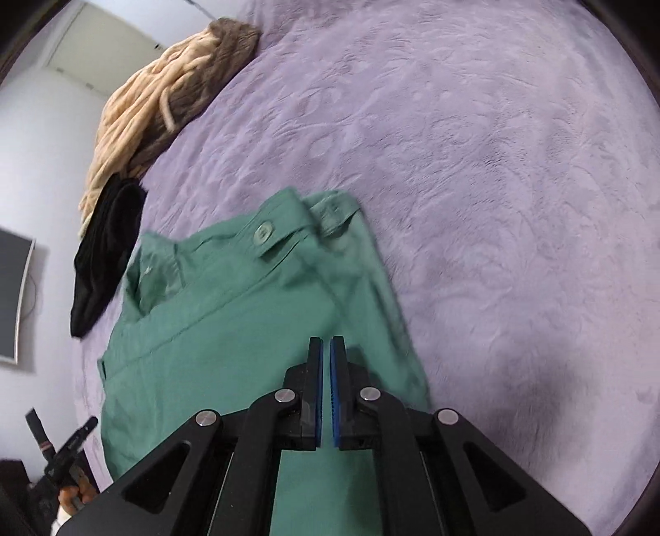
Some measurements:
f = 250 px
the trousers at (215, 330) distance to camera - 17cm
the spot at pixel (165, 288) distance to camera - 24cm
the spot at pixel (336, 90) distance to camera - 22cm
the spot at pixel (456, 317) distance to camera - 12cm
